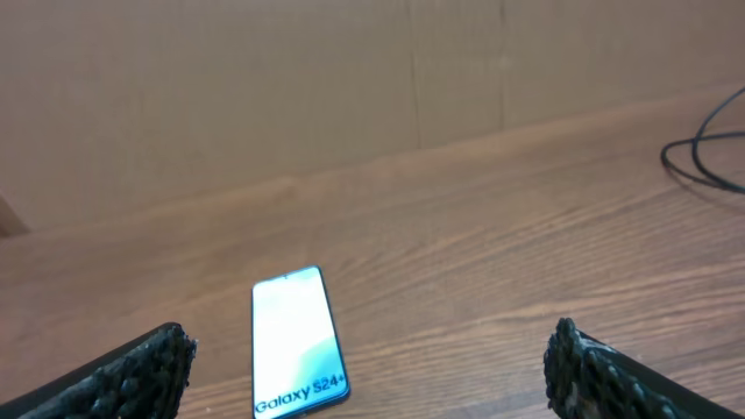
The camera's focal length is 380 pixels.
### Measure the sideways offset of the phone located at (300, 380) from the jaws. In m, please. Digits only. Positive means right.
-0.057

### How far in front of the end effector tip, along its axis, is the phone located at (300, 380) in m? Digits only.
0.139

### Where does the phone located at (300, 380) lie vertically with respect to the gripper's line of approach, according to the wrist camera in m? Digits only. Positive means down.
0.181

